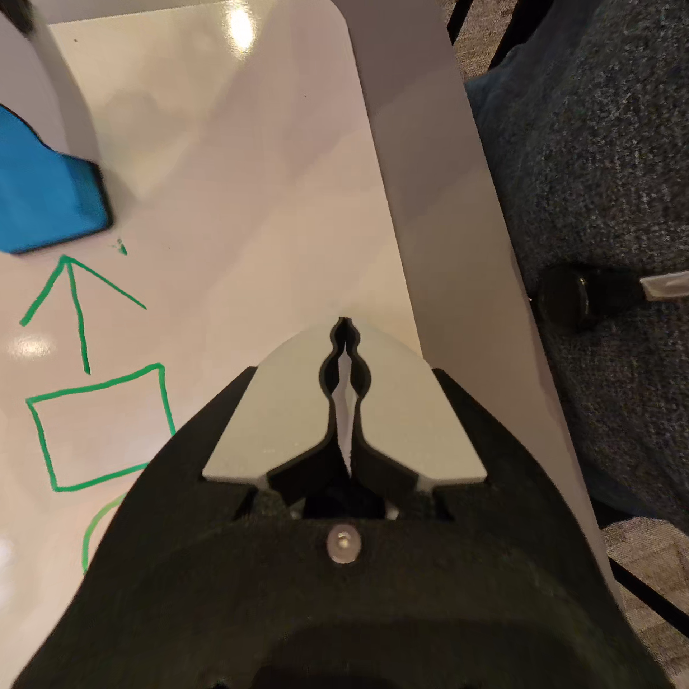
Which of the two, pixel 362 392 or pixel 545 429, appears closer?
pixel 362 392

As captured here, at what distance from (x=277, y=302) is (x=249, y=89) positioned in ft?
0.351

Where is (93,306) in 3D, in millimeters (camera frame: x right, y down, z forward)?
(-121, -18, 139)

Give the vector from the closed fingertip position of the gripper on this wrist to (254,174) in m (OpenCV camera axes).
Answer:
(-0.046, -0.075, 0.002)

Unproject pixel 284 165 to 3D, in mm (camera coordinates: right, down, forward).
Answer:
(-31, -90, 147)

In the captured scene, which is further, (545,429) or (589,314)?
(545,429)

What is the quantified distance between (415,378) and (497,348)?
9.0 cm

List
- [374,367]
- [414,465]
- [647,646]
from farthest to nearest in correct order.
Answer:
[647,646]
[374,367]
[414,465]

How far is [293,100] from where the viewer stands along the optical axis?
0.147 metres

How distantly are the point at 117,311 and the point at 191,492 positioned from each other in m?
0.122

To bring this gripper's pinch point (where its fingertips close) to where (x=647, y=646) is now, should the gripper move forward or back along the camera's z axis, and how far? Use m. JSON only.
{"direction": "forward", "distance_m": 0.817}

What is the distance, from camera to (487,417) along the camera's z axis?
7.7 cm

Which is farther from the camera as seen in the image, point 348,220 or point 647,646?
point 647,646

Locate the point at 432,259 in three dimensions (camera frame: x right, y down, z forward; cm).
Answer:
(4.7, -4.5, 15.4)

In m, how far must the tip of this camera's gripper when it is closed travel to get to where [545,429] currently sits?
0.125

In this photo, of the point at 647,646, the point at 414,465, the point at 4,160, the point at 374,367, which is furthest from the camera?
the point at 647,646

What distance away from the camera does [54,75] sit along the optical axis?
95mm

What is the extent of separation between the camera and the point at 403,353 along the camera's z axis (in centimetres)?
10.1

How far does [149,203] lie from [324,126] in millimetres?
96

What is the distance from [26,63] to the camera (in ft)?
0.286

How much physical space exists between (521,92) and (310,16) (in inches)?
4.45

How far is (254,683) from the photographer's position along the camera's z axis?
0.036 meters

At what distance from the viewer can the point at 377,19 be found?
5.90 inches

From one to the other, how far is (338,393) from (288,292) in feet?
0.190

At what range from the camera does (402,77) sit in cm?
15.2

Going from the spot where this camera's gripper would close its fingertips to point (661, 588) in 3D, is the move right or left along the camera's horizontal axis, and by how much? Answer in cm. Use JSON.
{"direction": "right", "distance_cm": 106.3}

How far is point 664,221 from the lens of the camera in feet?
0.308
